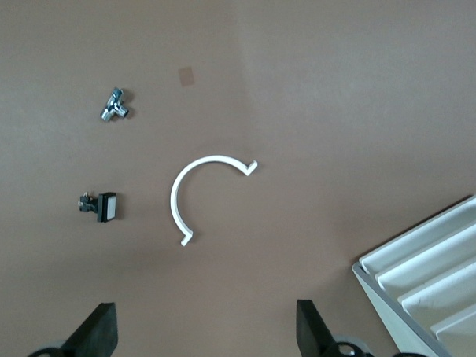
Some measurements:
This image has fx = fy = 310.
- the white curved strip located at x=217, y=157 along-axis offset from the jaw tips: 38.1 centimeters
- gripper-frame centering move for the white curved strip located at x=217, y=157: 0.8 centimeters left / 9.0 centimeters up
